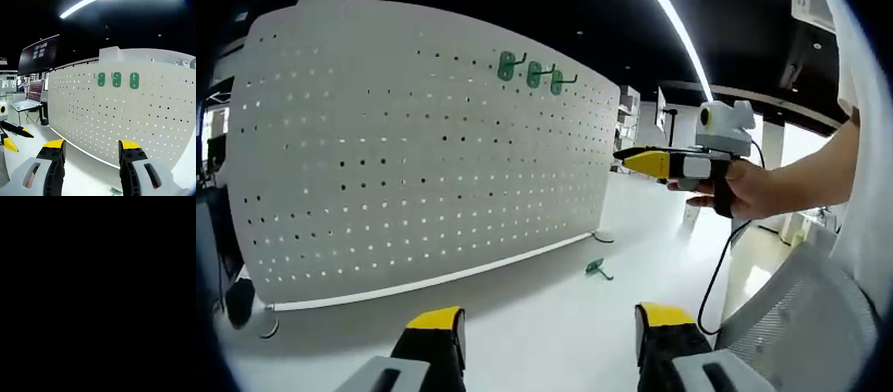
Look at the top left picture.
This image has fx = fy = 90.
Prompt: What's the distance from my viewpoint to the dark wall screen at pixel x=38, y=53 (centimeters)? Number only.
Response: 59.5

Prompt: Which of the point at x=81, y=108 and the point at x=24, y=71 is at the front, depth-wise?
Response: point at x=81, y=108

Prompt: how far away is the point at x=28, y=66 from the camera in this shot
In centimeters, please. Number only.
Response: 62.4

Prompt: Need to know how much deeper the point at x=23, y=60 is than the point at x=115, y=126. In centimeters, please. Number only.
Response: 37.0

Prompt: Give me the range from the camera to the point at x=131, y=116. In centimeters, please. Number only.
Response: 22.6

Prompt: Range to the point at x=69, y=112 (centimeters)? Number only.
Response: 37.0

